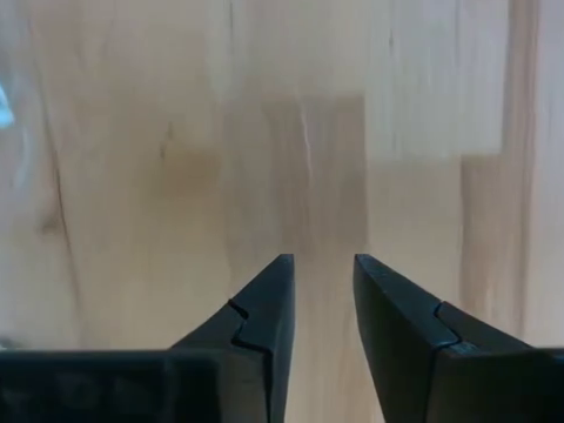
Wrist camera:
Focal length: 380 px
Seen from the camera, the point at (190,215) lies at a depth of 11.0 cm.
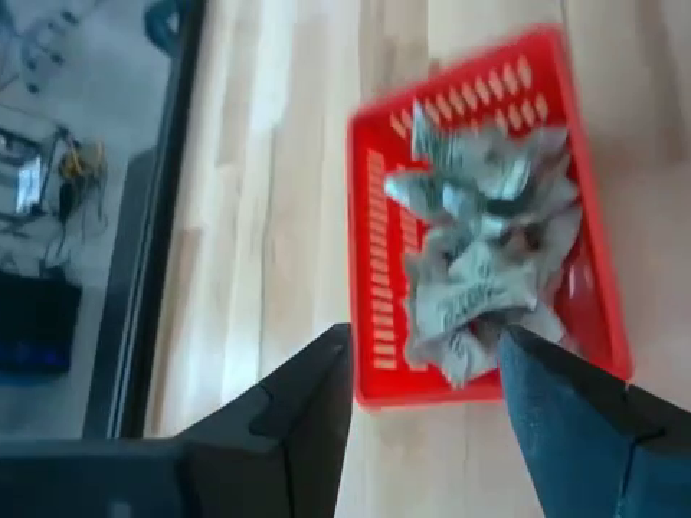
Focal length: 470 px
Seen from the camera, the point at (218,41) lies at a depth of 49.1 cm.
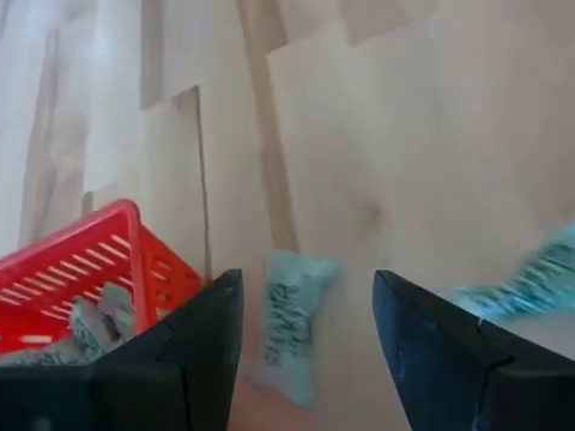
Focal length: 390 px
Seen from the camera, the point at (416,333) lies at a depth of 8.1 cm.
